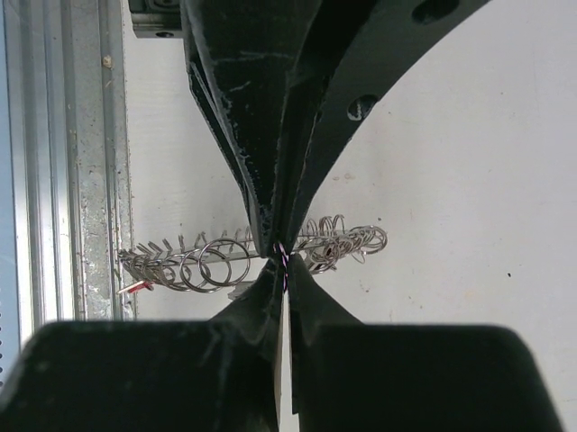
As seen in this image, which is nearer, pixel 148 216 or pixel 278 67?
pixel 278 67

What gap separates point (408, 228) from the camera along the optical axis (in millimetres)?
360

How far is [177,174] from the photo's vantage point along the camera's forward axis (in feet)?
1.022

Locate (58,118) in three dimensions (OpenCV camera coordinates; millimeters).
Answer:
(-196, -85, 294)

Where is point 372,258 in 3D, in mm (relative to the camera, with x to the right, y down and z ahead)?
(83, 40, 349)

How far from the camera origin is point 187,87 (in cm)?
31.5

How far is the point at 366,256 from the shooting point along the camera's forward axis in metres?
0.348

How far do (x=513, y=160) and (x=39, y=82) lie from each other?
18.75 inches

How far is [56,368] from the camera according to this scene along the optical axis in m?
0.031

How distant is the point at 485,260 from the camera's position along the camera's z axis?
37.9cm

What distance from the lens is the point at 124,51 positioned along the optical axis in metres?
0.306

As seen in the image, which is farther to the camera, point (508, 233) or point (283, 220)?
point (508, 233)

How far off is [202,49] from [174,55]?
0.957 feet

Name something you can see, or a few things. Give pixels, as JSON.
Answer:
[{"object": "red-headed key", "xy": [136, 288]}]

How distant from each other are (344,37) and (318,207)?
0.894 feet

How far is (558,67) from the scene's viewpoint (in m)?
0.412

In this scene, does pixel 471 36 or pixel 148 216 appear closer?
pixel 148 216

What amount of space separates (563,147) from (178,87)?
1.422ft
